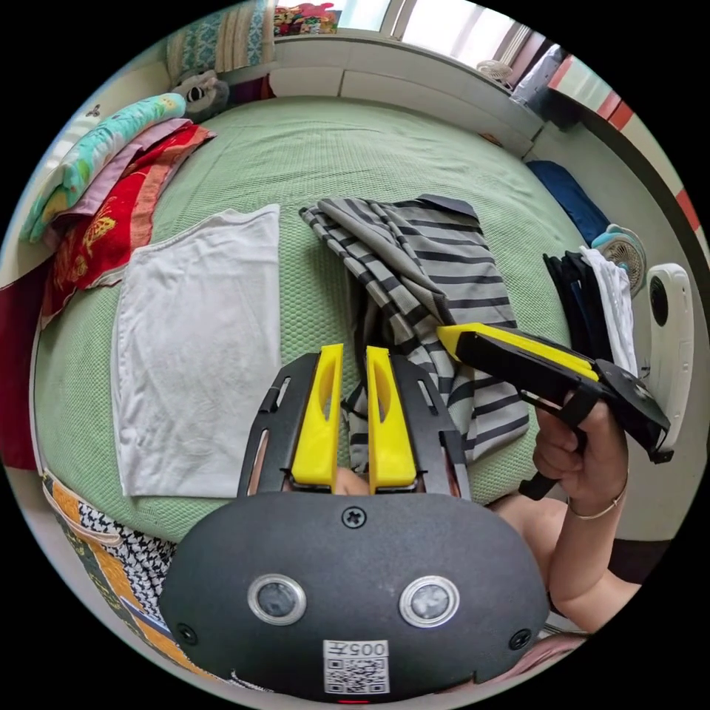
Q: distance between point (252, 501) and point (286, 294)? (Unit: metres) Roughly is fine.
0.25 m

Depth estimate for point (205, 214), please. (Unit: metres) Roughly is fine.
0.28 m

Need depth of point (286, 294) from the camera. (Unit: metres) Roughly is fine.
0.26 m

